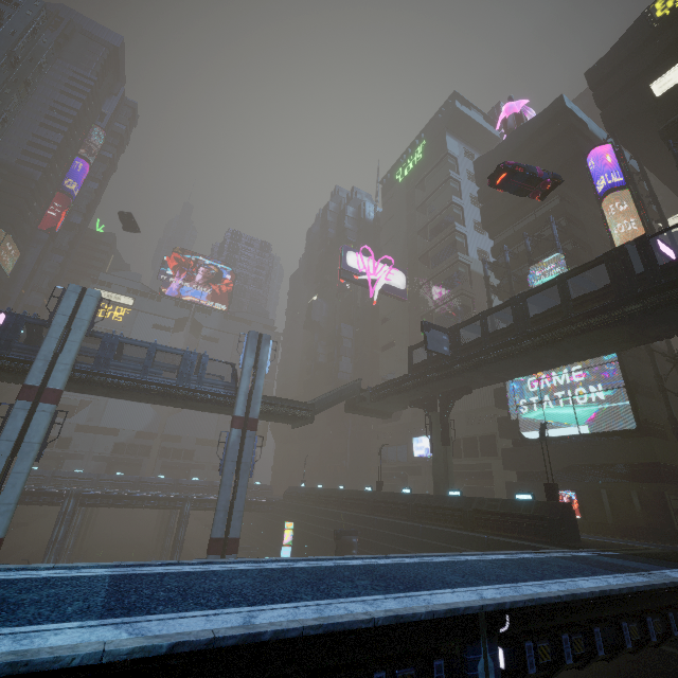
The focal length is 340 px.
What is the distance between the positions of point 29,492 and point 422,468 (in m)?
49.0

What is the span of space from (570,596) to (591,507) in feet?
77.2

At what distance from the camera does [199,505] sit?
158ft

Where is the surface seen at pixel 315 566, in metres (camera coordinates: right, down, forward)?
(-0.63, 5.97, 8.91)

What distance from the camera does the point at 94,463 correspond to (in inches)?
2968

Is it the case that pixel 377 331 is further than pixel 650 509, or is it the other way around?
pixel 377 331

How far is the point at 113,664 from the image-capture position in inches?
184

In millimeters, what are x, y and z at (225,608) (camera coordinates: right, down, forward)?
(-1845, 4368, 5492)

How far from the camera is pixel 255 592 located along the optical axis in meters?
6.40

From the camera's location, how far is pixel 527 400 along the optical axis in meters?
31.8

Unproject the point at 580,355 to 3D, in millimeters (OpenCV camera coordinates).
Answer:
(16185, 1103, 22766)

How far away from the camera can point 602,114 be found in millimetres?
32500

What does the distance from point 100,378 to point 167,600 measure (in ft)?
83.9

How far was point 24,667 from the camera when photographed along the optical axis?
359 cm

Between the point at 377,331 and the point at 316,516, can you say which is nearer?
the point at 316,516

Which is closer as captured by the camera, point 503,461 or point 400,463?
point 503,461

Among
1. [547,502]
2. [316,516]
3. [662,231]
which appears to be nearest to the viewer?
[662,231]

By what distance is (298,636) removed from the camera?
488cm

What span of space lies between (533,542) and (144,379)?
28707 millimetres

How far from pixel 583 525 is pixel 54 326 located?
138 feet

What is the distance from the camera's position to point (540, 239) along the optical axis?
33.6 m

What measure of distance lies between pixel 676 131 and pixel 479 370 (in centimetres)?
2422

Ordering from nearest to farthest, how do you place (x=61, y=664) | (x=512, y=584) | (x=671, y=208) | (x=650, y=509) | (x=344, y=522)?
(x=61, y=664)
(x=512, y=584)
(x=650, y=509)
(x=344, y=522)
(x=671, y=208)
